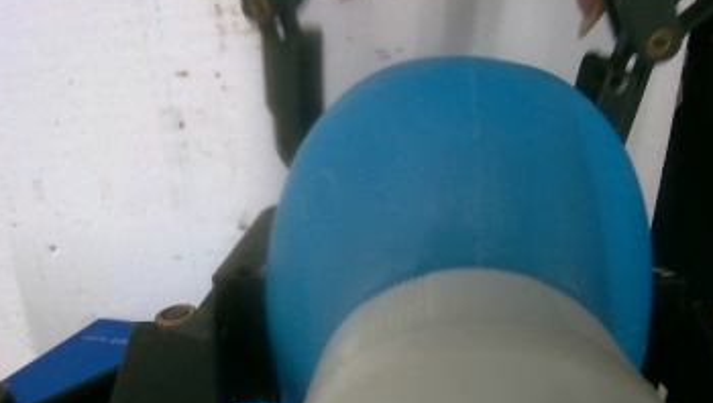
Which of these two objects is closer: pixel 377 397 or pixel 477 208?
pixel 377 397

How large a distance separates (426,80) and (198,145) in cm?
24.0

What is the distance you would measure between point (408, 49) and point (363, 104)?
0.182 meters

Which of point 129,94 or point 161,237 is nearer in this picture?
point 129,94

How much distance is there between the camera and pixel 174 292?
330 mm

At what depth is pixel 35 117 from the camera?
312mm

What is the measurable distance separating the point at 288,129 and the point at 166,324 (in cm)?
6.4

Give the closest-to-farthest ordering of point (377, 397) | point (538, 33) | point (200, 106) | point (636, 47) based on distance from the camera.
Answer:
point (377, 397) → point (636, 47) → point (538, 33) → point (200, 106)

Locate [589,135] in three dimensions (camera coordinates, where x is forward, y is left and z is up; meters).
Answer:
(0.083, -0.045, 0.013)

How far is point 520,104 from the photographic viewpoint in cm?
8.3

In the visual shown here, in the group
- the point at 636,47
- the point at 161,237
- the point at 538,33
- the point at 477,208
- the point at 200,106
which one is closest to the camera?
the point at 477,208

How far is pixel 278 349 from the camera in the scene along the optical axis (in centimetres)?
9.0

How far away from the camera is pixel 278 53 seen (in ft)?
0.396

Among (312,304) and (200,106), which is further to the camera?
(200,106)

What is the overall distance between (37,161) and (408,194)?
0.337 metres

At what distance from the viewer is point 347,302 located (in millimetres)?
80

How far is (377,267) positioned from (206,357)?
32 millimetres

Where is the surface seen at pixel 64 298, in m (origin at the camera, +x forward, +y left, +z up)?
(0.353, 0.226, -0.075)

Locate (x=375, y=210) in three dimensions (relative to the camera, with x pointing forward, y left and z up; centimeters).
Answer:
(8.1, -0.4, -0.2)

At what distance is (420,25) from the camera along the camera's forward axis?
0.249 metres

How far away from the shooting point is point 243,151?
0.290m

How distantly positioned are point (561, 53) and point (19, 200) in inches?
14.90

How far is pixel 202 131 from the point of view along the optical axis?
292mm
